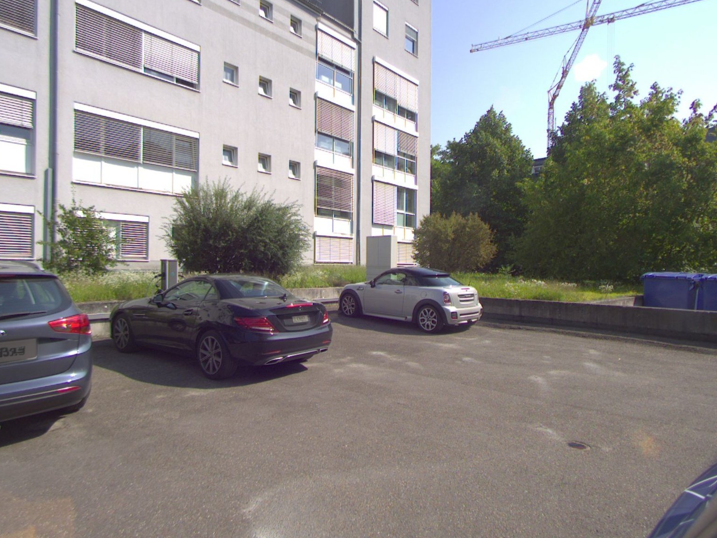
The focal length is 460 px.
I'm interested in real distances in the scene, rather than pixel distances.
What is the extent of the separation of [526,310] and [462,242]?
443 inches

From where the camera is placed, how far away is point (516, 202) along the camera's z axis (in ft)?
118

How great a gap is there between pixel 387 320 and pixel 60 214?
860 cm

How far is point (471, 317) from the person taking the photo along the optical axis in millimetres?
10503

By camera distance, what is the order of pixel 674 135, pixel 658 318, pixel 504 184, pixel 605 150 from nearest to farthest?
pixel 658 318 < pixel 674 135 < pixel 605 150 < pixel 504 184

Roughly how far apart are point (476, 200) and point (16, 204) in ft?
95.4

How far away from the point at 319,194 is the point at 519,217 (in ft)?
65.2

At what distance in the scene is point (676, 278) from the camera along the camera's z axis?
43.2ft

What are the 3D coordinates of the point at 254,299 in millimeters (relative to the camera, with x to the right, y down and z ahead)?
(-1319, 365, 5738)

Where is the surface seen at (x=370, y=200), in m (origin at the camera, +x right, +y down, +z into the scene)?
(0.61, -3.44, 24.10)

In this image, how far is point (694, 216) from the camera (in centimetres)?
1727

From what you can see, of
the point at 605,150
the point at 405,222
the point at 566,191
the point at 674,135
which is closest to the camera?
the point at 674,135

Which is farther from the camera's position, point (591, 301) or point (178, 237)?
point (178, 237)

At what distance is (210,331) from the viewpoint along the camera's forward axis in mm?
5860

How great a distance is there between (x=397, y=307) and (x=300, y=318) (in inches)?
196

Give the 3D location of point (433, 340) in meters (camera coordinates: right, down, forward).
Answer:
(1.46, 1.33, 9.13)

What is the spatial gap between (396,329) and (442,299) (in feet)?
3.86

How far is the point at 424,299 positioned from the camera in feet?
33.9

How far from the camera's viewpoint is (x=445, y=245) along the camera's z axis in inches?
854

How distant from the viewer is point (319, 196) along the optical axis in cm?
2123

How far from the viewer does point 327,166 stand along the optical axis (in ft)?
70.4

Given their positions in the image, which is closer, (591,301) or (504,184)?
(591,301)

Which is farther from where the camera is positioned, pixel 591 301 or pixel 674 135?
pixel 674 135
